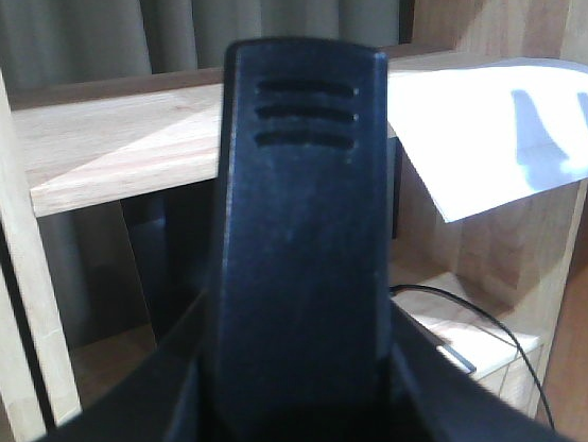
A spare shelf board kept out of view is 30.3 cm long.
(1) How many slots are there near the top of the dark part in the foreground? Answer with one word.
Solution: Three
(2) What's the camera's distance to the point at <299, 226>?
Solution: 85 millimetres
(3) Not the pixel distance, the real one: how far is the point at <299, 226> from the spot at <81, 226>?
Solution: 651 millimetres
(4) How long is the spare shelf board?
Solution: 30.3 cm
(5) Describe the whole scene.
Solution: A dark, rounded part with slots near its top stands in the foreground and blocks the middle of the view. Behind it is a pale wooden piece of furniture with an open space underneath, with a white sheet hanging over its right side. A black cable curves across the lower right, and grey upright panels can be seen at the back.
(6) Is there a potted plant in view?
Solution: No, there isn't.
